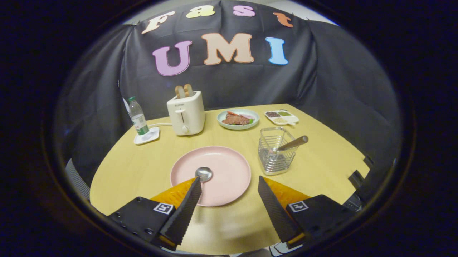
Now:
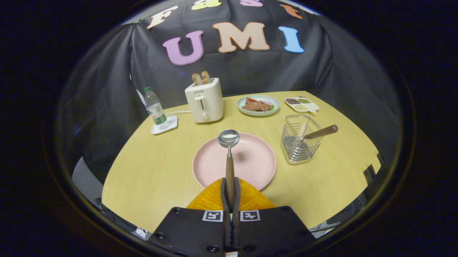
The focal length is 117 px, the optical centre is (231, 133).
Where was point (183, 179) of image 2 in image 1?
[162, 188]
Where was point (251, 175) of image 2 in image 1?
[226, 186]
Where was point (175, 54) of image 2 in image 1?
[163, 64]
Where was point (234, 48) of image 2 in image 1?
[219, 60]
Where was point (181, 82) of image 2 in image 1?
[167, 93]
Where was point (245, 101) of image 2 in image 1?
[225, 114]
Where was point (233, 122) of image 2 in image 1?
[212, 135]
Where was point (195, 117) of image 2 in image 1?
[176, 129]
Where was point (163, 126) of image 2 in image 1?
[145, 137]
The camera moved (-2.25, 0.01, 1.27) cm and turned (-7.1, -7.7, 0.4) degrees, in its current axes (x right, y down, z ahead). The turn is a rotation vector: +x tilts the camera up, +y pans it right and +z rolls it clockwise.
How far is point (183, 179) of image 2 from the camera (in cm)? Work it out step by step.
Match in image 1: (162, 188)
Lens distortion: too large to triangulate
Depth ~ 27.6 cm
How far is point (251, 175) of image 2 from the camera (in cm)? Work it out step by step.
Match in image 1: (226, 186)
Lens distortion: too large to triangulate
Depth ~ 26.3 cm
